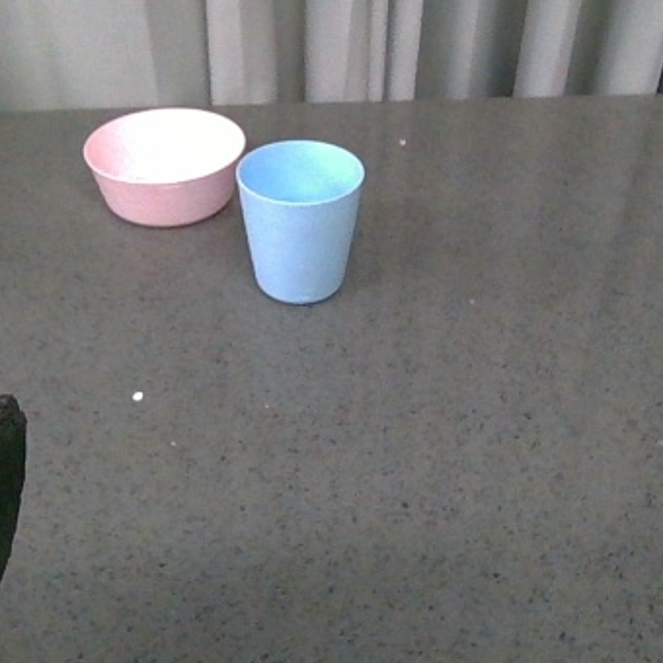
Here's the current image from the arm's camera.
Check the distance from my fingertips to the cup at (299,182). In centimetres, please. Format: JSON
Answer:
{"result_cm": 40.9}
